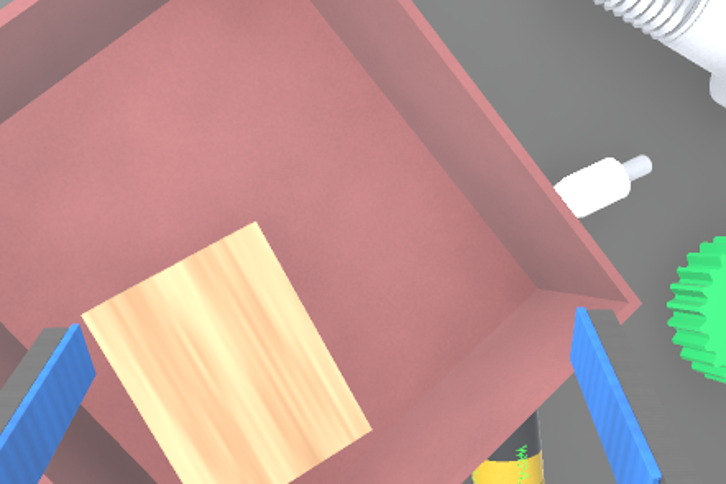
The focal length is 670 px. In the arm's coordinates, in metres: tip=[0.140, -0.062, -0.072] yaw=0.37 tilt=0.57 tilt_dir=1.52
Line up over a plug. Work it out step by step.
Plug: pixel (601, 184)
Going straight down, the gripper lands at: (307, 320)
Error right in the image ≈ 0.082 m
Error up in the image ≈ 0.027 m
Image right, in the arm's axes = (cos(yaw), sin(yaw)) = (cos(0.37), sin(0.37)) = (0.932, 0.362)
Image up, in the arm's axes = (-sin(yaw), cos(yaw)) = (-0.362, 0.932)
Move = error right · image right + error up · image up = 0.082 · (0.932, 0.362) + 0.027 · (-0.362, 0.932) = (0.067, 0.055) m
Target = tip + move = (0.140, -0.062) + (0.067, 0.055) = (0.207, -0.007) m
Distance to move = √(0.067² + 0.055²) = 0.087 m
Lined up to begin with (within 0.02 m)? 0.087 ≥ 0.02, so no
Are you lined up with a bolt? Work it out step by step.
Bolt: pixel (703, 18)
Going straight down, the gripper lands at: (307, 320)
Error right in the image ≈ 0.105 m
Error up in the image ≈ 0.068 m
Image right, in the arm's axes = (cos(yaw), sin(yaw)) = (cos(0.37), sin(0.37)) = (0.932, 0.362)
Image up, in the arm's axes = (-sin(yaw), cos(yaw)) = (-0.362, 0.932)
Move = error right · image right + error up · image up = 0.105 · (0.932, 0.362) + 0.068 · (-0.362, 0.932) = (0.073, 0.101) m
Target = tip + move = (0.140, -0.062) + (0.073, 0.101) = (0.213, 0.039) m
Distance to move = √(0.073² + 0.101²) = 0.125 m
Lined up (within 0.02 m)? 0.125 ≥ 0.02, so no
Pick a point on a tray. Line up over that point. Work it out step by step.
Tray: pixel (189, 143)
Going straight down, the gripper lands at: (307, 320)
Error right in the image ≈ -0.022 m
Error up in the image ≈ 0.040 m
Image right, in the arm's axes = (cos(yaw), sin(yaw)) = (cos(0.37), sin(0.37)) = (0.932, 0.362)
Image up, in the arm's axes = (-sin(yaw), cos(yaw)) = (-0.362, 0.932)
Move = error right · image right + error up · image up = -0.022 · (0.932, 0.362) + 0.040 · (-0.362, 0.932) = (-0.035, 0.029) m
Target = tip + move = (0.140, -0.062) + (-0.035, 0.029) = (0.105, -0.033) m
Distance to move = √((-0.035)² + 0.029²) = 0.045 m
Lined up to begin with (within 0.02 m)? 0.045 ≥ 0.02, so no
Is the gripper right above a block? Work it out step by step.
Block: pixel (229, 373)
Going straight down, the gripper lands at: (307, 320)
Error right in the image ≈ -0.016 m
Error up in the image ≈ -0.010 m
Image right, in the arm's axes = (cos(yaw), sin(yaw)) = (cos(0.37), sin(0.37)) = (0.932, 0.362)
Image up, in the arm's axes = (-sin(yaw), cos(yaw)) = (-0.362, 0.932)
Move = error right · image right + error up · image up = -0.016 · (0.932, 0.362) + (-0.010) · (-0.362, 0.932) = (-0.011, -0.015) m
Target = tip + move = (0.140, -0.062) + (-0.011, -0.015) = (0.129, -0.077) m
Distance to move = √((-0.011)² + (-0.015)²) = 0.019 m
Lined up (within 0.02 m)? 0.019 < 0.02, so yes
